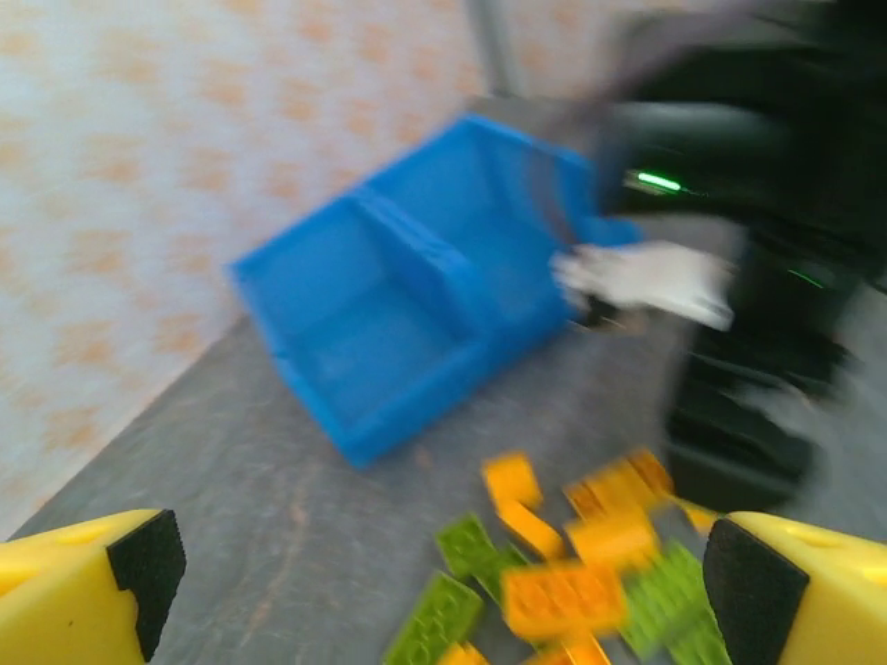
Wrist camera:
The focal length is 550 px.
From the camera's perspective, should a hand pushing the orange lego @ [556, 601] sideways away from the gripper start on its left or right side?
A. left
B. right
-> A. left
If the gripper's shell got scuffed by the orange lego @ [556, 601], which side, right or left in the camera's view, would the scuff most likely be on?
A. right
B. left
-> A. right
